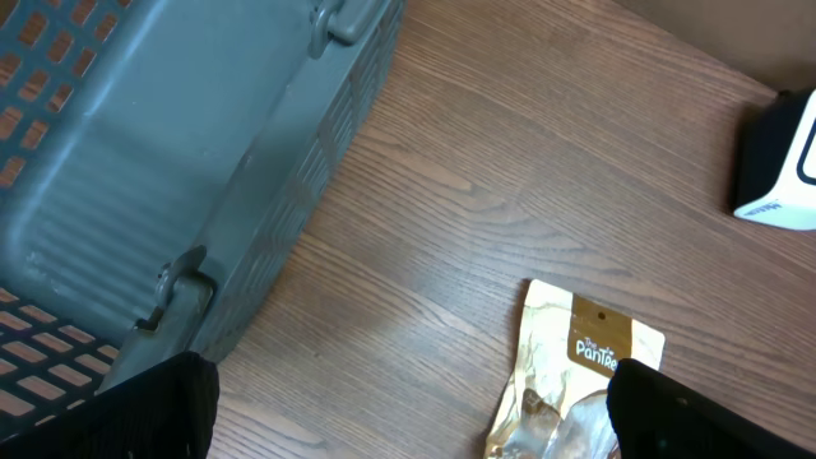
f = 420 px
To line the gripper up with the grey basket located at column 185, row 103, it needs to move 216 millimeters left.
Only counting the approach direction, the crinkled tan pouch is forward of the fingertip plane by 226 millimeters.
Compared with the jaws, the crinkled tan pouch is off to the right.
The forward distance from the fingertips along the tool axis to the grey basket is 337 millimeters.
